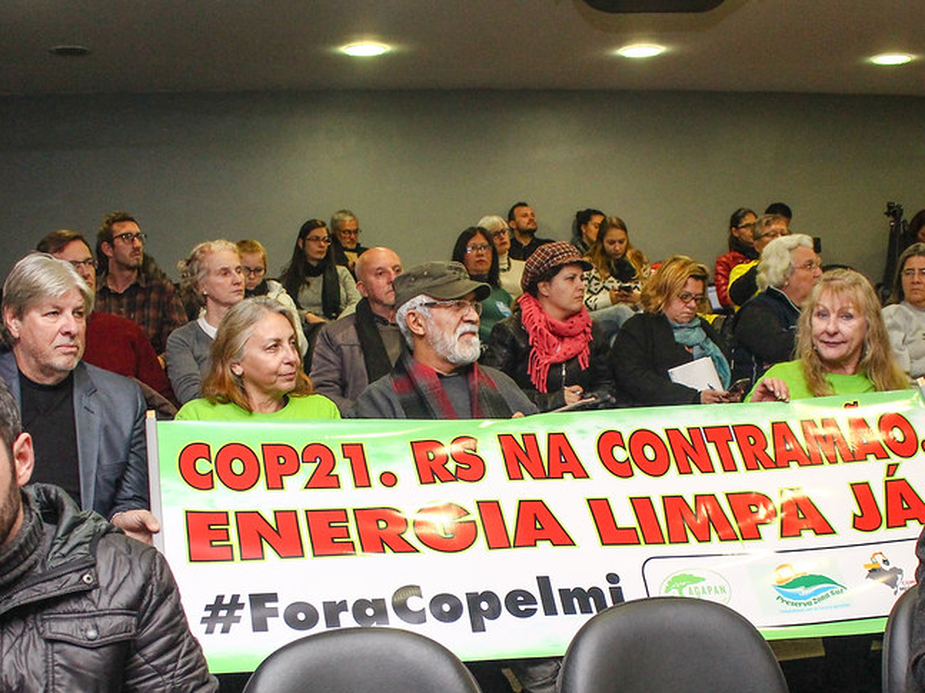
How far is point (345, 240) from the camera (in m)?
7.863
